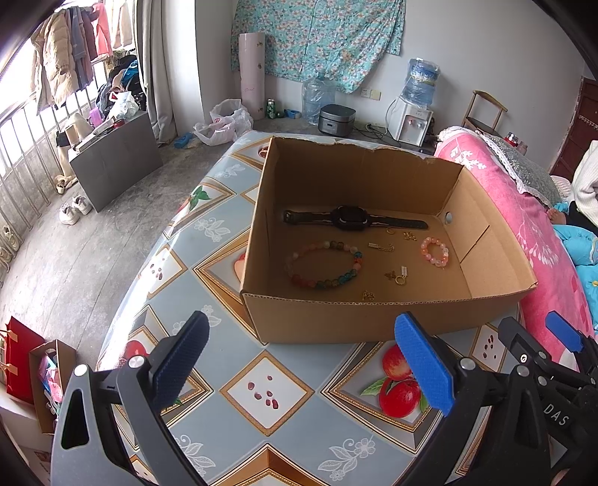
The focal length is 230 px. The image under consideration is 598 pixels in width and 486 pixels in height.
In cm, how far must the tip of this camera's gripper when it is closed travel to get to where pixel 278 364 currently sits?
11.0

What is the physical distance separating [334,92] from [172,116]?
125.3cm

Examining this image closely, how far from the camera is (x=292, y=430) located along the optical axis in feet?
0.55

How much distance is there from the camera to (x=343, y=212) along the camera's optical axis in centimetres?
31.6

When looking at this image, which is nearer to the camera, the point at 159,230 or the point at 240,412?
the point at 240,412

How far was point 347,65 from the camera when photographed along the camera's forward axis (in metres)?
1.33

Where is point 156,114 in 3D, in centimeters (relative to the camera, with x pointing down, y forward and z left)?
(-99.4, 120.6, 103.3)

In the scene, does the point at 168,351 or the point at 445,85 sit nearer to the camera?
the point at 168,351

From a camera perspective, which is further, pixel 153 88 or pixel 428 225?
pixel 153 88

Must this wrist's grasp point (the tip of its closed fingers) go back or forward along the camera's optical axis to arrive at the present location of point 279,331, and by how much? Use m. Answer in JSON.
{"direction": "forward", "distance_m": 0.051}

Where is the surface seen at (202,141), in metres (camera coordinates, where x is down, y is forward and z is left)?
(-0.771, 1.371, 0.680)

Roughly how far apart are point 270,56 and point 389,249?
1.91 metres

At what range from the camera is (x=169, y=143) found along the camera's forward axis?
141.2 centimetres

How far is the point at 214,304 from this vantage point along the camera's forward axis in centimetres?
24.2

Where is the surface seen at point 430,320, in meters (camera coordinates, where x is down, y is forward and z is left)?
(0.058, 0.167, -0.112)

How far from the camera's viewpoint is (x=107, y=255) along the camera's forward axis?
2.633ft

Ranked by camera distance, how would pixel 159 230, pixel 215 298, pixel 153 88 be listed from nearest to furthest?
pixel 215 298, pixel 159 230, pixel 153 88

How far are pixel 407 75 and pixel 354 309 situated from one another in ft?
6.28

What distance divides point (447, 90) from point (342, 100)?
933mm

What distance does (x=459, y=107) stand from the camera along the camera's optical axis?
1.32 meters

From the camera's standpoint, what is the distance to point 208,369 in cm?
19.7

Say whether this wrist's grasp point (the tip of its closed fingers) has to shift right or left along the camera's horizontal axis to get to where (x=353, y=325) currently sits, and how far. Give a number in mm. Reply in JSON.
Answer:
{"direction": "right", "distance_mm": 42}

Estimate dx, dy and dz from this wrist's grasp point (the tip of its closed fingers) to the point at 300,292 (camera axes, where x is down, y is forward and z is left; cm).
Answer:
(1.0, 12.3, -0.2)

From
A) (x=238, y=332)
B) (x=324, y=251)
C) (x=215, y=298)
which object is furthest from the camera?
(x=324, y=251)

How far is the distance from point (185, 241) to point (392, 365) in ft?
0.99

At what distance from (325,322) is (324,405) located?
0.321 ft

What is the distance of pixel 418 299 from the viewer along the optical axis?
25.4cm
